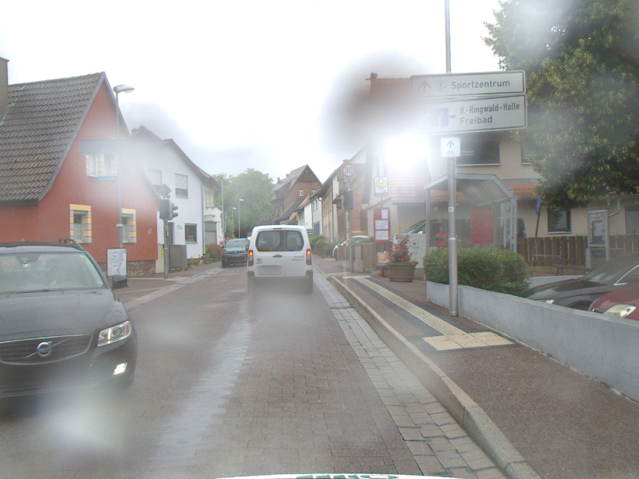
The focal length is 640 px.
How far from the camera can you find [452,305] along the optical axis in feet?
34.4

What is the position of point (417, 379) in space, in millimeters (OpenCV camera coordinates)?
(1042, 1423, 6910)

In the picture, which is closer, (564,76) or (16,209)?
(564,76)

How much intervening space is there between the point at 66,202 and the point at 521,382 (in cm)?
2160

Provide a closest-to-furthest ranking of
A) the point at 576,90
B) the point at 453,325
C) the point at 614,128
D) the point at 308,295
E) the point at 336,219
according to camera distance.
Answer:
the point at 453,325 → the point at 576,90 → the point at 614,128 → the point at 308,295 → the point at 336,219

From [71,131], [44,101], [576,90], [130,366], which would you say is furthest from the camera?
[44,101]

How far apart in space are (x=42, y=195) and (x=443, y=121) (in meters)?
17.1

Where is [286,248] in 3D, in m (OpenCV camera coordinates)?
(-0.85, 0.21, 16.58)

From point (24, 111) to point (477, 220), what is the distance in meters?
20.0

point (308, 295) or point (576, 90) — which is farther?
point (308, 295)

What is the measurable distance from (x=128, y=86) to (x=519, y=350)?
1771cm

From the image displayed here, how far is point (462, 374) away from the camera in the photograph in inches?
243

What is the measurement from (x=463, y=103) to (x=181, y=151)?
34.3 metres

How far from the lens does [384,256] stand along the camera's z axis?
816 inches

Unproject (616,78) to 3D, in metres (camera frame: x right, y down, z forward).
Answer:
(6.23, -3.21, 13.55)

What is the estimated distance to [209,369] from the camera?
7418 mm

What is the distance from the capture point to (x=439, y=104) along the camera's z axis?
1008cm

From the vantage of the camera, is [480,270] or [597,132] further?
[597,132]

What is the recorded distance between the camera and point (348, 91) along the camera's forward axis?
33.2 ft

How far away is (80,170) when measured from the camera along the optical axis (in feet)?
81.3

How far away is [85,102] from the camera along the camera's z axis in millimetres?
25348

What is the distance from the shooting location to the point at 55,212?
2331cm

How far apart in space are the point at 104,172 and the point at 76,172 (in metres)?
1.80
